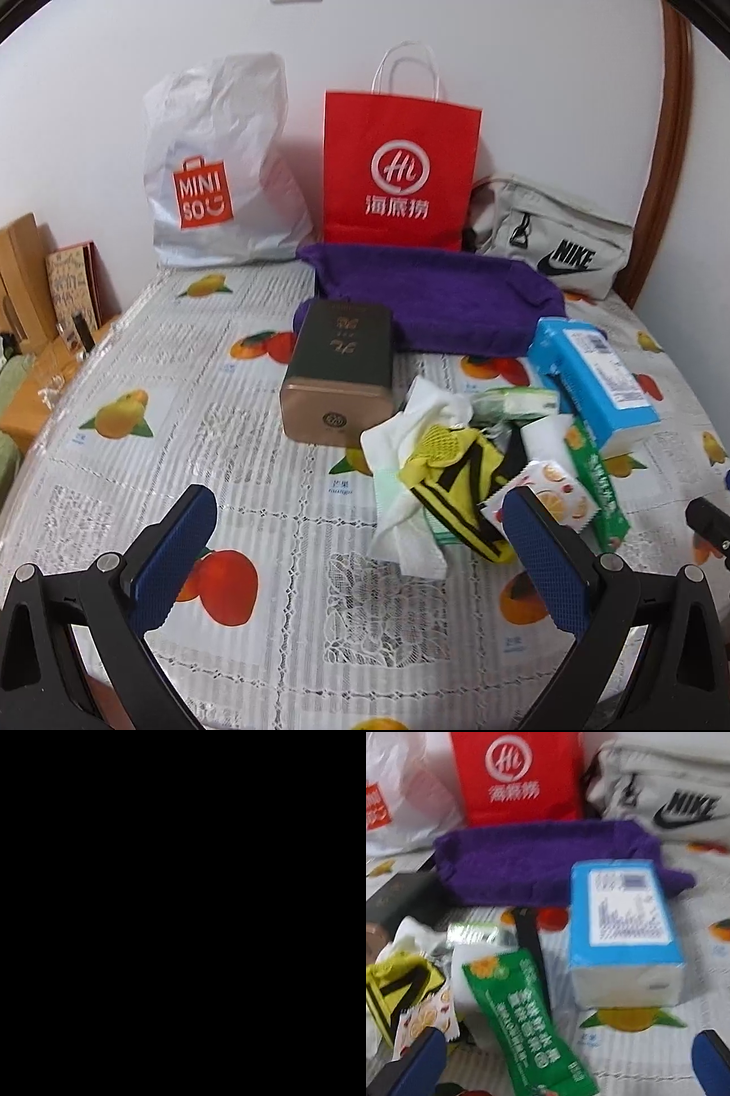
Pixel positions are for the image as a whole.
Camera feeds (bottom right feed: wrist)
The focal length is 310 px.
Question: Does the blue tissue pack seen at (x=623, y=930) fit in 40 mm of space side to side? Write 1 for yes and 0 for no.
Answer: 0

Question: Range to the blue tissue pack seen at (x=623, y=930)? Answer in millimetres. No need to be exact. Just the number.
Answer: 246

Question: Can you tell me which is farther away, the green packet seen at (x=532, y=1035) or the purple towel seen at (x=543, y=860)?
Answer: purple towel

